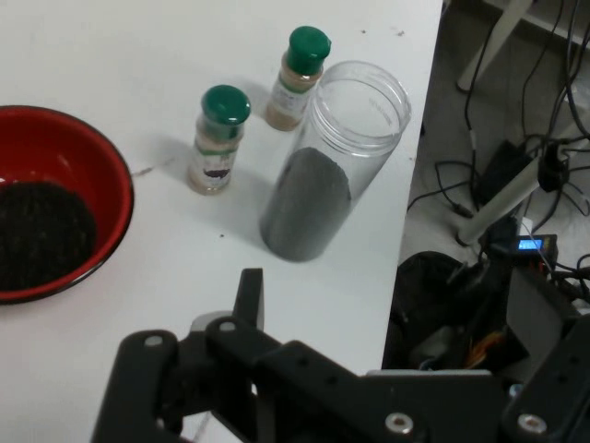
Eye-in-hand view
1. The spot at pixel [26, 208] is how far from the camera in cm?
about 42.6 centimeters
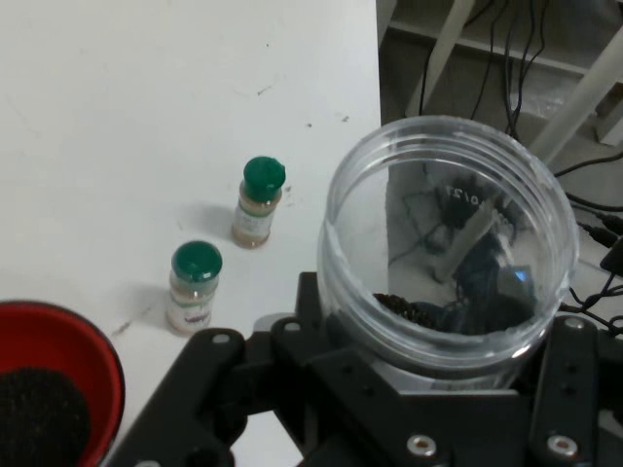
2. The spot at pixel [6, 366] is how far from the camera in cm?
about 45.4 centimeters
